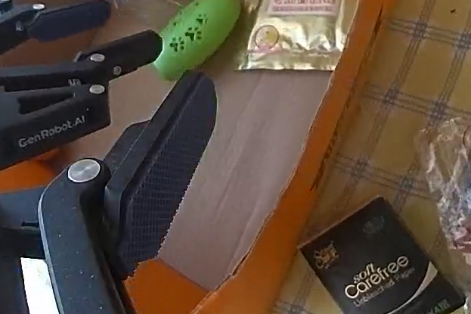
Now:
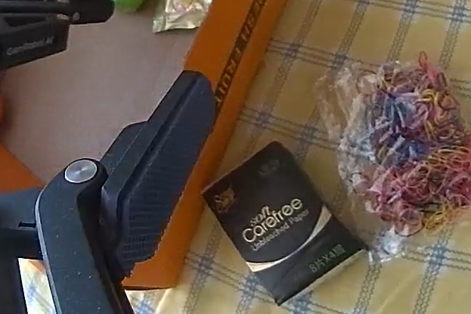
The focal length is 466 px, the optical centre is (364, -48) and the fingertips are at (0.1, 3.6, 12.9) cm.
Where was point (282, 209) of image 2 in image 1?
[387, 266]
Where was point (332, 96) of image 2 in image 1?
[435, 149]
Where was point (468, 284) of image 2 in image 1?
out of view
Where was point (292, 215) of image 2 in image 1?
[398, 272]
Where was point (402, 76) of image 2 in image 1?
out of view
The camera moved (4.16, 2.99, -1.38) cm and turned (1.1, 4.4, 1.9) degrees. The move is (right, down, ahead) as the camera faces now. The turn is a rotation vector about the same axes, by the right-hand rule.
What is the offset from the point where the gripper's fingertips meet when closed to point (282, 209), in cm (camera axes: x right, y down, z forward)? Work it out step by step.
Match in image 1: (387, 266)
Lens distortion: too large to triangulate
Estimated depth ≈ 19.7 cm
Right of the camera ≈ -4.0 cm
Down from the camera ≈ 12.3 cm
Offset = (right, down, depth) - fingertips = (-4.0, 12.3, 19.7) - (0.1, 3.6, 12.9) = (-4.1, 8.7, 6.8) cm
If I closed now, would that point be between the fingertips? no
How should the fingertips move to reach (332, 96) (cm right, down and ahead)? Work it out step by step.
Match in image 1: (435, 149)
Lens distortion: too large to triangulate
Estimated depth ≈ 25.7 cm
Right of the camera ≈ -1.9 cm
Down from the camera ≈ 8.2 cm
Offset = (right, down, depth) - fingertips = (-1.9, 8.2, 25.7) - (0.1, 3.6, 12.9) = (-2.0, 4.6, 12.8) cm
If I closed now, would that point be between the fingertips? no
